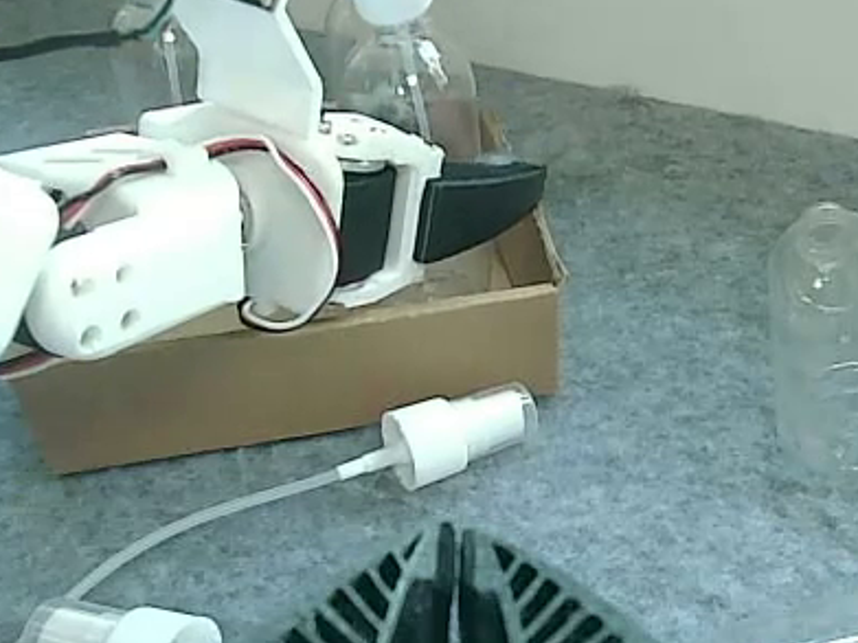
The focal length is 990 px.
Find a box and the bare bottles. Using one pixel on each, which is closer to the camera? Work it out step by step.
Box: at (306, 380), depth ≈ 28.0 cm
Bare bottles: at (843, 347), depth ≈ 31.6 cm
Compare the depths: 28.0 < 31.6
Closer: box
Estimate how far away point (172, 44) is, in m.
0.32
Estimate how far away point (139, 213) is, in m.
0.21
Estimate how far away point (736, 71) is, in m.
0.45
